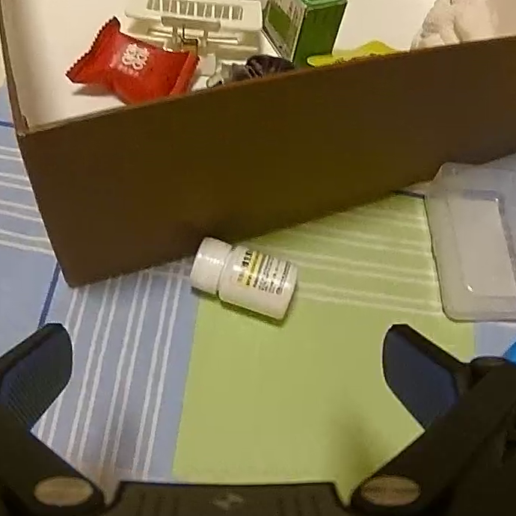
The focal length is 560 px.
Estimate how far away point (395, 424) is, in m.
0.24
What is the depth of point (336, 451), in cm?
23.3
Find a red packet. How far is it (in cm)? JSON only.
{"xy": [124, 64], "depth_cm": 31.3}
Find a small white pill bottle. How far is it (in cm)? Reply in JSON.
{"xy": [244, 277], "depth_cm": 25.1}
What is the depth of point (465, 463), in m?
0.07
